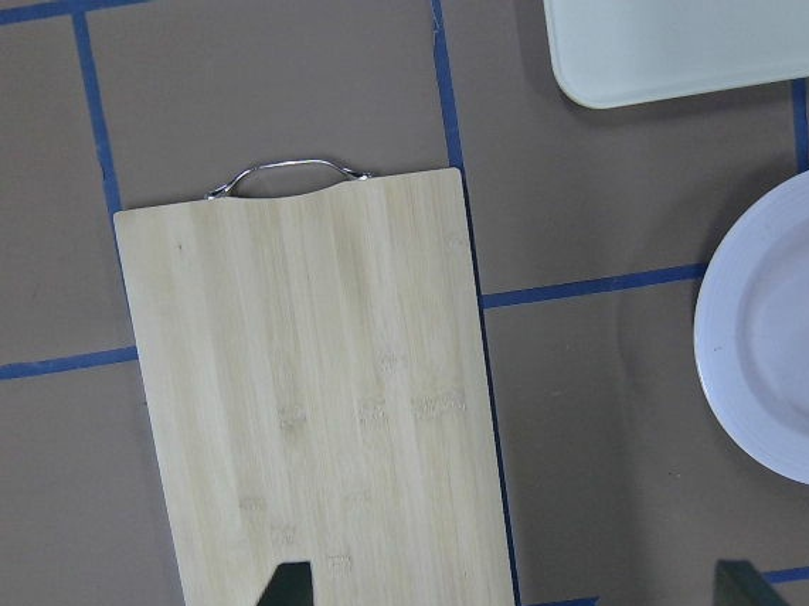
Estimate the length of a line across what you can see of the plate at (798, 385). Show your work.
Actual size ≈ 20.7 cm
Edges: (800, 176), (800, 480)
Apparent size = 480 - 176 = 304 px
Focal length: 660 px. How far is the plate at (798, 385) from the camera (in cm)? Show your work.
Depth = focal length * actual size / apparent size = 660 * 20.7 / 304 = 44.9 cm
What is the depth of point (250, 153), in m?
0.46
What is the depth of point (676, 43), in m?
0.45
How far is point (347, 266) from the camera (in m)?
0.46
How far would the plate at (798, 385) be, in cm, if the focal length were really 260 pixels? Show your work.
Depth = focal length * actual size / apparent size = 260 * 20.7 / 304 = 17.7 cm
